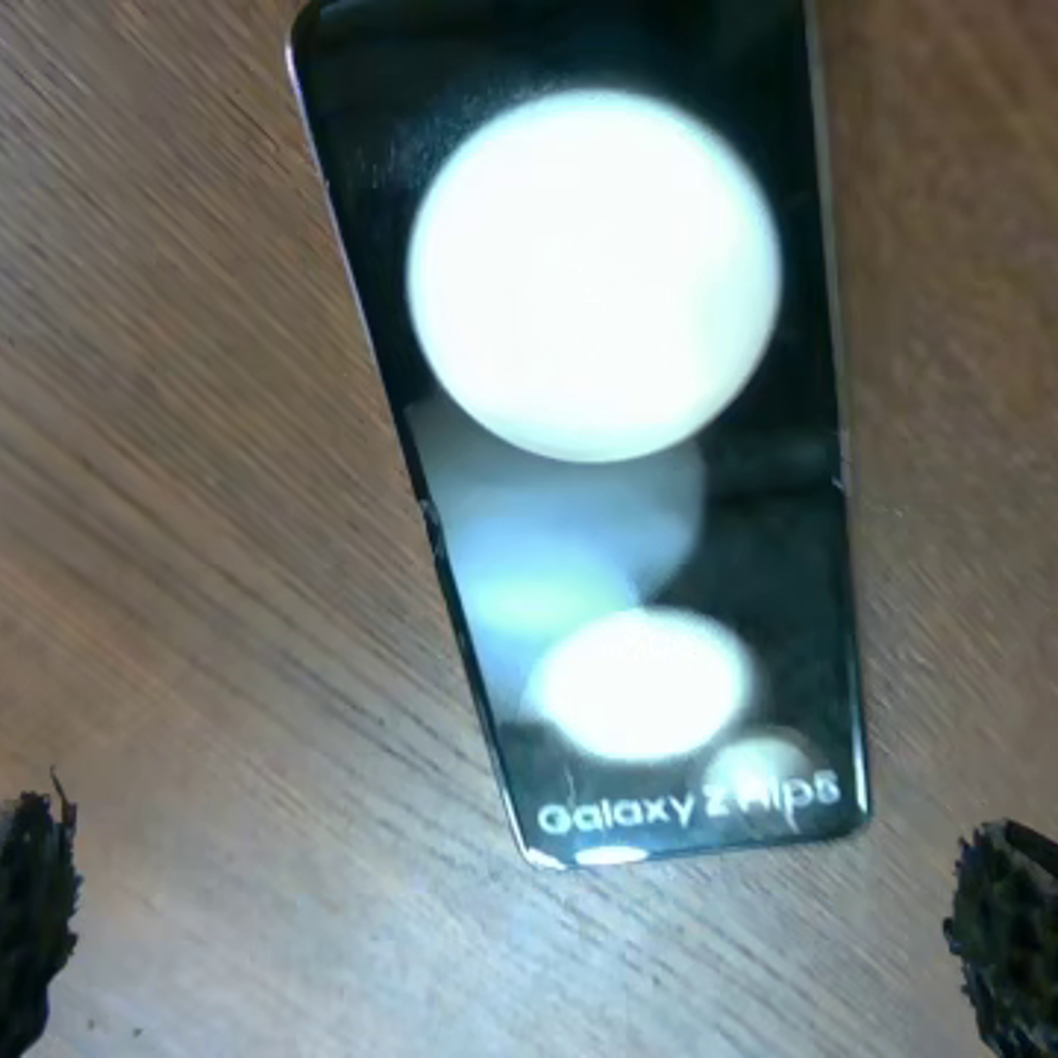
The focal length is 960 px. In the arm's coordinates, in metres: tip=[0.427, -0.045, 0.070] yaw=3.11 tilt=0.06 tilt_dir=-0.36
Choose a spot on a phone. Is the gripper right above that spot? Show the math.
Phone: pixel (568, 142)
Where the gripper would land: (553, 538)
Error right in the image ≈ 0.001 m
Error up in the image ≈ 0.063 m
Image right, in the arm's axes = (cos(yaw), sin(yaw)) = (cos(3.11), sin(3.11)) = (-1.000, 0.032)
Image up, in the arm's axes = (-sin(yaw), cos(yaw)) = (-0.032, -1.000)
Move = error right · image right + error up · image up = 0.001 · (-1.000, 0.032) + 0.063 · (-0.032, -1.000) = (-0.003, -0.063) m
Target = tip + move = (0.427, -0.045) + (-0.003, -0.063) = (0.424, -0.108) m
Distance to move = √((-0.003)² + (-0.063)²) = 0.063 m
Lined up (within 0.02 m)? 0.063 ≥ 0.02, so no
